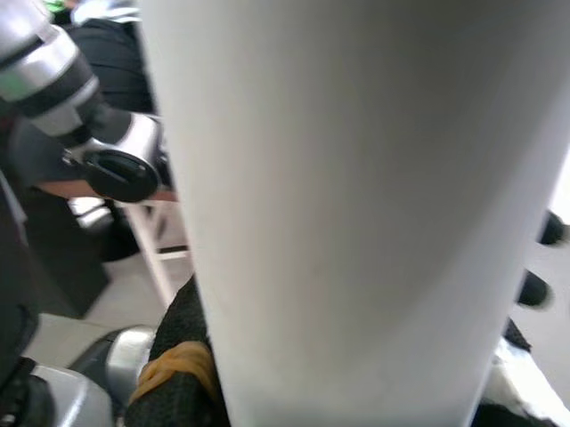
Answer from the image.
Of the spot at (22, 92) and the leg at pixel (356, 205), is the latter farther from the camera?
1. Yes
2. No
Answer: 2
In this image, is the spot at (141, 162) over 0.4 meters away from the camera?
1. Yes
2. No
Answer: 2
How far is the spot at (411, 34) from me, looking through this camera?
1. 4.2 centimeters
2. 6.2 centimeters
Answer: 1
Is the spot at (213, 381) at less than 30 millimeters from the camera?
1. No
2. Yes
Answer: 1
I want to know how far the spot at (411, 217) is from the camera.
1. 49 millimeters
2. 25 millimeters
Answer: 1
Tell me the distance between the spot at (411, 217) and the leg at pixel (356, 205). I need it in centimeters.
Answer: 0.8 centimeters
